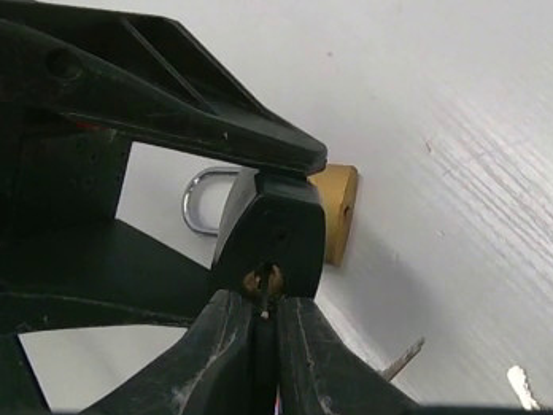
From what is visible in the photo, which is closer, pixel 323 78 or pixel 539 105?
pixel 539 105

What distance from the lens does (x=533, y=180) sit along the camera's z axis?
310 mm

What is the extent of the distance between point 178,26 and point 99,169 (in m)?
0.058

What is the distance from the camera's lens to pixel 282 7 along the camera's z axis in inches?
16.21

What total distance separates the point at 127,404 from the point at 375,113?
0.302 metres

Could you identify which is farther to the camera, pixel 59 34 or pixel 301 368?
pixel 59 34

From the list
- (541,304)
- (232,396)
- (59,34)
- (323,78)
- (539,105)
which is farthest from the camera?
(323,78)

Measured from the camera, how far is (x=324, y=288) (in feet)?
1.145

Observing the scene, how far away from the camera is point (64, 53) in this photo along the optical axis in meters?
0.161

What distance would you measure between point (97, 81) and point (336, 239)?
7.81 inches

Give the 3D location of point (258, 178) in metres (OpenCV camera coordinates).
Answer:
(-0.005, -0.008, 0.182)

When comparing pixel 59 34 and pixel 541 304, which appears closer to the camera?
pixel 59 34

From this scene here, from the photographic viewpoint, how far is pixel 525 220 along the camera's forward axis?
1.006ft

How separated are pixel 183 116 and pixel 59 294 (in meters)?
0.068

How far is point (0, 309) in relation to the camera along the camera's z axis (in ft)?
0.610

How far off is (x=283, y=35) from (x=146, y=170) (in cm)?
13.0

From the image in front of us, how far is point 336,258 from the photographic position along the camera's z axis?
0.344m

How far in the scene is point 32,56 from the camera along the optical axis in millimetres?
157

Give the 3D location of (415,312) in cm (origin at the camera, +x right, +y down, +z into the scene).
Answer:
(7.2, 5.4, 32.1)

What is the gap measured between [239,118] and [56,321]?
0.280ft

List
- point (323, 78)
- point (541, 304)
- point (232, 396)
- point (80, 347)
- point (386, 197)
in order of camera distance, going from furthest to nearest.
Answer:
point (80, 347) → point (323, 78) → point (386, 197) → point (541, 304) → point (232, 396)

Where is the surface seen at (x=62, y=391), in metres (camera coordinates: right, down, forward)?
(-0.146, 0.126, 0.422)

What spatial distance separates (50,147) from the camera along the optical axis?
0.664ft
